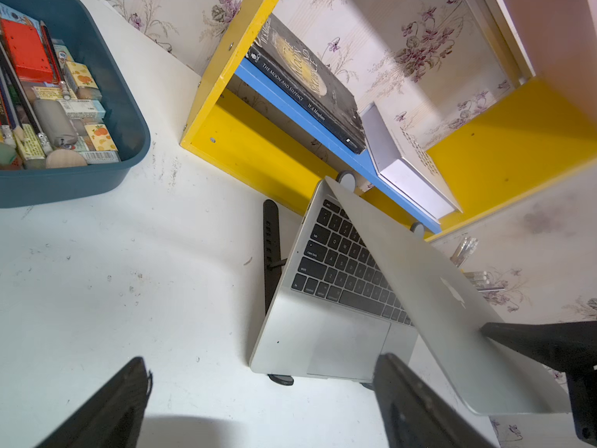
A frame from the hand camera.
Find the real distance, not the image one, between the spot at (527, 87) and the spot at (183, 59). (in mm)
662 mm.
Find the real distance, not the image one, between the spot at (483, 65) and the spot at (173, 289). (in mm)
701 mm.
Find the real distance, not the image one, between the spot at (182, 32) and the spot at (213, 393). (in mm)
545 mm.
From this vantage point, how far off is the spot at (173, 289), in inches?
10.4 in.
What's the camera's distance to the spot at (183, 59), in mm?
483 mm.
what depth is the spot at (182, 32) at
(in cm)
45.2 cm.
